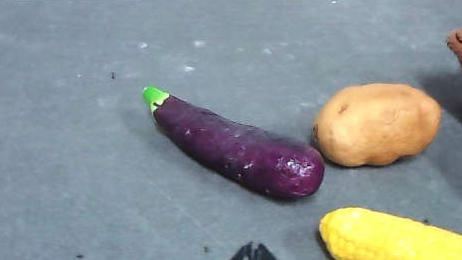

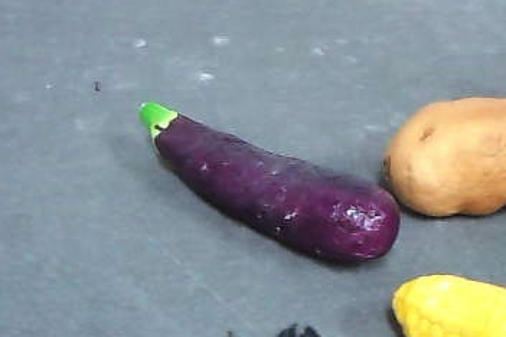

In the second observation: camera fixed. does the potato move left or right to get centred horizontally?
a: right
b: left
b
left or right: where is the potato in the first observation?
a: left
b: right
b
